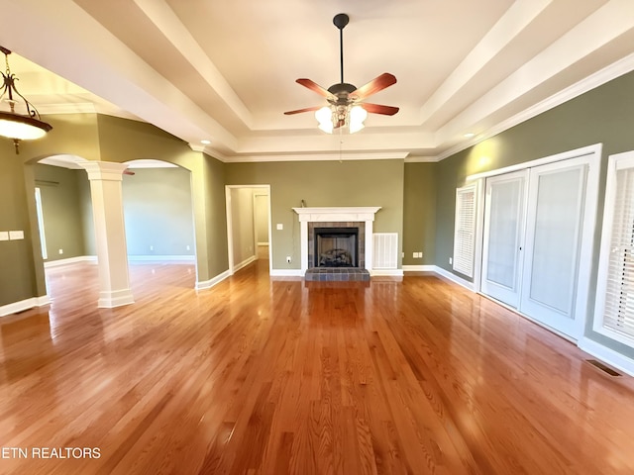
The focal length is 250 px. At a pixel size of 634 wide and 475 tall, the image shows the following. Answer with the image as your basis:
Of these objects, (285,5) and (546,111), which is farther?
(546,111)

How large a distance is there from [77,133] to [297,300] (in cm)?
406

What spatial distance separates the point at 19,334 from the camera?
9.67 ft

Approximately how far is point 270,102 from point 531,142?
12.3 ft

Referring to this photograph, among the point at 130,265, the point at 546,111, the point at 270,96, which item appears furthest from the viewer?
the point at 130,265

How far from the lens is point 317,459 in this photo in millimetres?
1429

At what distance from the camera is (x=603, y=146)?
2.40m

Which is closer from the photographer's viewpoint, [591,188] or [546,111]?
[591,188]

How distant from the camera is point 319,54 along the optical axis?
2.92 metres

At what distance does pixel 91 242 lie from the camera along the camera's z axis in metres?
7.42

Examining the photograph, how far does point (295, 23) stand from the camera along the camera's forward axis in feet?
7.95

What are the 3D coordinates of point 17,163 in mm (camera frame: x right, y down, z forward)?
(-4344, -1070, 3674)

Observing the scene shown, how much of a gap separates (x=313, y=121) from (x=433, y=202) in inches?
134

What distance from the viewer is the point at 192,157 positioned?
4629mm

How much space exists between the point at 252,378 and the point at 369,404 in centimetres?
99

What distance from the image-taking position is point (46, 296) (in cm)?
401

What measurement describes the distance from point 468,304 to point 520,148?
92.0 inches

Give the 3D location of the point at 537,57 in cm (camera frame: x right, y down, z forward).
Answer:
(220, -179, 253)

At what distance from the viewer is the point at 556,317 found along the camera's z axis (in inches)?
116

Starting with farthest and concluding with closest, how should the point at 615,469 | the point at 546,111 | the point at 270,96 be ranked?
the point at 270,96 → the point at 546,111 → the point at 615,469

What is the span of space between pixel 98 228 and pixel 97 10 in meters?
2.94

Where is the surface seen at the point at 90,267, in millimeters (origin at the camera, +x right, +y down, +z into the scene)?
(-6054, 808, 6777)

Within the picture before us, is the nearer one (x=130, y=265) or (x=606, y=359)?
(x=606, y=359)
